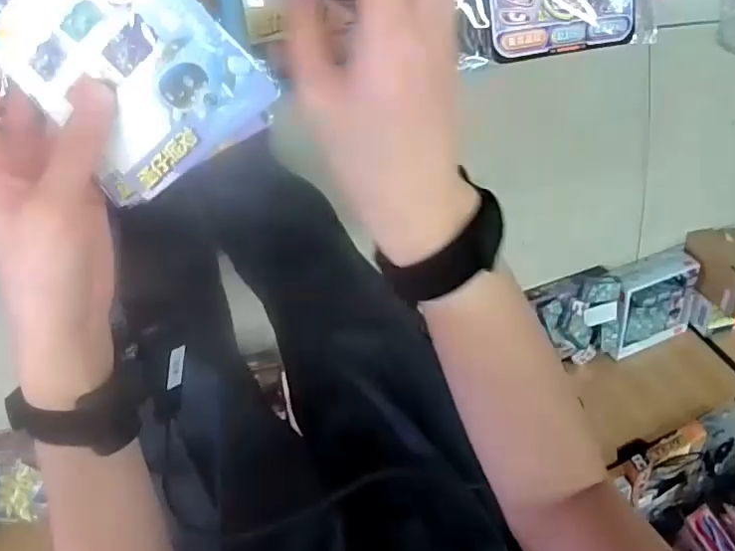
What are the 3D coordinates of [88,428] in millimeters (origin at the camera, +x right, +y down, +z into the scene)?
(-127, 73, 258)

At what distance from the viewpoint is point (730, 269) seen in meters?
1.57

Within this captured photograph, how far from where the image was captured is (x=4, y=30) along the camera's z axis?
0.661ft

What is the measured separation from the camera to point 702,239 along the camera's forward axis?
5.244 ft

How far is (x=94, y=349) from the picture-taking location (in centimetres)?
25.5

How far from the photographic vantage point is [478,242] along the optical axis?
0.26 metres

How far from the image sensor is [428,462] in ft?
1.62

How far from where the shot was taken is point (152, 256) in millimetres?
586

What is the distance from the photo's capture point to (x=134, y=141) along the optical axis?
0.784ft

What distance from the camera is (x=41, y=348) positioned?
0.768ft
